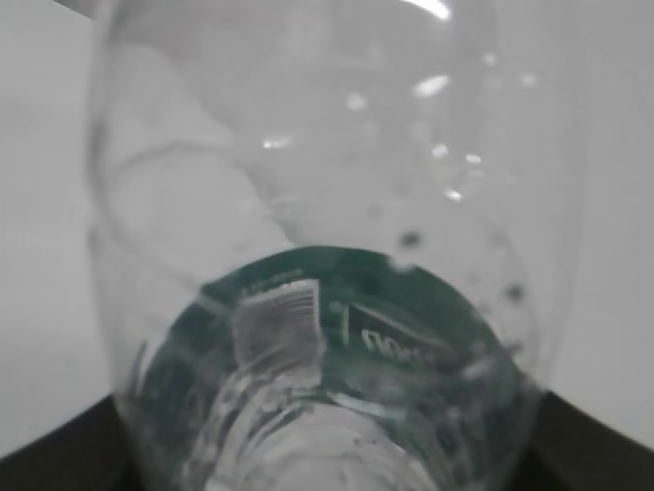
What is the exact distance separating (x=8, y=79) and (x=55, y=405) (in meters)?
0.179

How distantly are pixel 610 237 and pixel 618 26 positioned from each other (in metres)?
0.135

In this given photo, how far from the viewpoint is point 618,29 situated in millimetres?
318

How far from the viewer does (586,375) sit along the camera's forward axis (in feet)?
0.966

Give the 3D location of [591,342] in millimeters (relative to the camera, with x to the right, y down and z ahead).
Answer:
(153, 67, 296)

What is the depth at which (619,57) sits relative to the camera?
1.039ft

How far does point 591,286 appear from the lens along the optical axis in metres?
0.300

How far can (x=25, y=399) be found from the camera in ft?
0.815

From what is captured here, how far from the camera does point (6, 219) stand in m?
0.265

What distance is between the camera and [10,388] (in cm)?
24.9

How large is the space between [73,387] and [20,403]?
0.079ft

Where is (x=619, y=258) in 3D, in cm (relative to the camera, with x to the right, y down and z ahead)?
(17.3, 1.8, 30.1)

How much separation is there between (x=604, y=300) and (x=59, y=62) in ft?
1.132

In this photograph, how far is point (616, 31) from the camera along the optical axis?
0.319 metres

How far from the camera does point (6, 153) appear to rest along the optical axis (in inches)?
10.71

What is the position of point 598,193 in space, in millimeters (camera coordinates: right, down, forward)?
(163, -20, 307)
